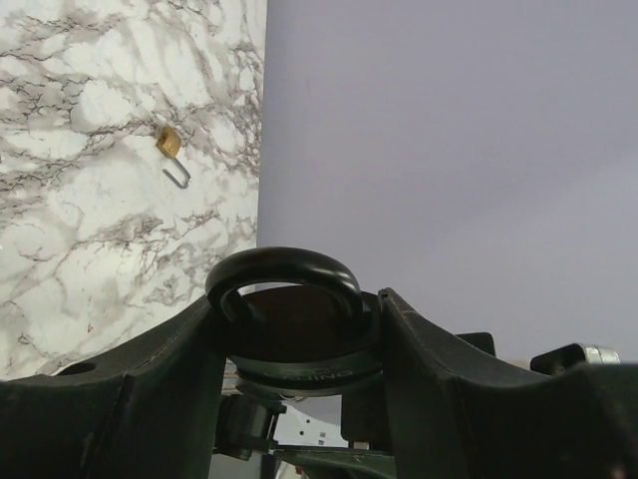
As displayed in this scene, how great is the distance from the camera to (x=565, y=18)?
2.080 feet

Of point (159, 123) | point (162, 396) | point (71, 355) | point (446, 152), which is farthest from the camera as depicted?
point (446, 152)

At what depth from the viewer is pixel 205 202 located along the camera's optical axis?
1.932 ft

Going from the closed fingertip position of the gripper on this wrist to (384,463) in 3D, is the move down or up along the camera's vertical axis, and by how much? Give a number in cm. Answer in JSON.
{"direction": "down", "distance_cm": 9.1}

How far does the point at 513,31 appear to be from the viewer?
2.153 ft

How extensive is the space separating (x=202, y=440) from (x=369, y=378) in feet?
0.214

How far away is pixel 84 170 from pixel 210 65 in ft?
0.895

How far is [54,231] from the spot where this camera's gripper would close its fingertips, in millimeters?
308

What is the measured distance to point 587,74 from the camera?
25.08 inches

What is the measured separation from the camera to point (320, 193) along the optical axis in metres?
0.786

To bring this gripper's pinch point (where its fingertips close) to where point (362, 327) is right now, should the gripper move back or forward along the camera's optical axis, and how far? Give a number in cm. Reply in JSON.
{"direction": "back", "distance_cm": 1.9}

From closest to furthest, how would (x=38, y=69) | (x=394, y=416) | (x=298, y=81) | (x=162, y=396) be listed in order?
(x=162, y=396)
(x=394, y=416)
(x=38, y=69)
(x=298, y=81)

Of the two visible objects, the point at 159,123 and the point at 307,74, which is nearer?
the point at 159,123

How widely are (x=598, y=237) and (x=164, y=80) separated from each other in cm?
72.1

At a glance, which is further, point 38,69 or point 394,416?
point 38,69

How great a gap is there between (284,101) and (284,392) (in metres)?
0.719

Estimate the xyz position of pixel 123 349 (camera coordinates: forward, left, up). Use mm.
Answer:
(87, 44, -24)

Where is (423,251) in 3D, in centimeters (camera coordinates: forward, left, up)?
(75.1, -19.5, -1.5)

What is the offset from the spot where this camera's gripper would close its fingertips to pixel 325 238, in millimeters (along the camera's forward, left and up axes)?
(648, -14, 32)

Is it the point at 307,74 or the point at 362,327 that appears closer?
the point at 362,327

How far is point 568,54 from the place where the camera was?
64.0cm

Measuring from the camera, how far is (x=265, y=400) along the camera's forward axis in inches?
21.20

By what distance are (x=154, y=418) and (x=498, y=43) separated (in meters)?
0.778

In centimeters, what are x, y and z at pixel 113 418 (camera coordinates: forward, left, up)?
(6.2, 3.3, -2.8)

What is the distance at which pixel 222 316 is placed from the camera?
12.1 centimetres

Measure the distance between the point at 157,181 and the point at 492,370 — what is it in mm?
477

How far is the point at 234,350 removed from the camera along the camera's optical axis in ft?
0.426
